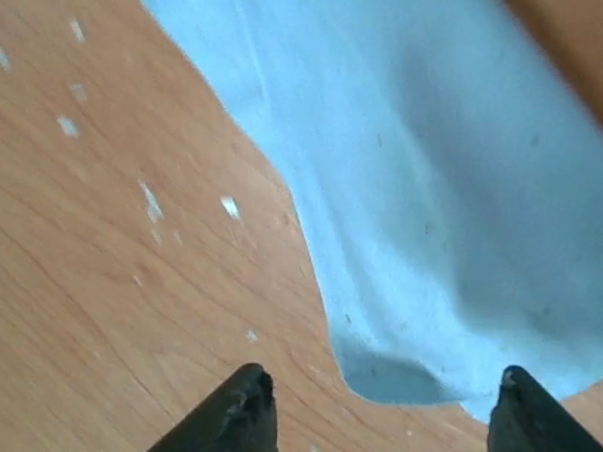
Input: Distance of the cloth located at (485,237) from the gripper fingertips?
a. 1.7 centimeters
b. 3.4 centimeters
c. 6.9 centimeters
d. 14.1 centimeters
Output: b
